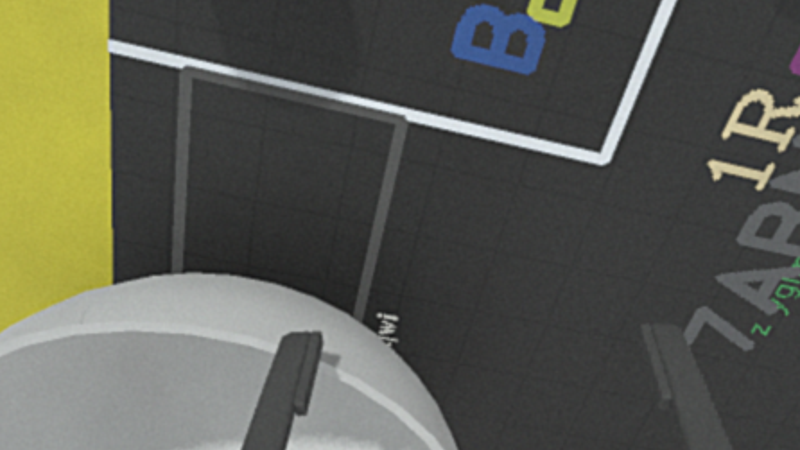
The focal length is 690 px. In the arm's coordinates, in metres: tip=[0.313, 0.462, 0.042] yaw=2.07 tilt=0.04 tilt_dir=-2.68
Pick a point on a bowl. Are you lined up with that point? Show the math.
Bowl: at (151, 449)
Going straight down, the gripper lands at: (475, 190)
Gap right in the picture: about -0.125 m
Gap up in the picture: about -0.104 m
Picture right, in the arm's axes = (cos(yaw), sin(yaw)) = (cos(2.07), sin(2.07)) = (-0.479, 0.878)
Picture up, in the arm's axes = (-sin(yaw), cos(yaw)) = (-0.878, -0.479)
Move = gap right * picture right + gap up * picture up = -0.125 * (-0.479, 0.878) + (-0.104) * (-0.878, -0.479) = (0.151, -0.060) m
New position = tip + move = (0.313, 0.462) + (0.151, -0.060) = (0.464, 0.402) m
Distance to move = sqrt(0.151^2 + (-0.060)^2) = 0.162 m
Lined up (within 0.02 m)? 0.162 >= 0.02, so no
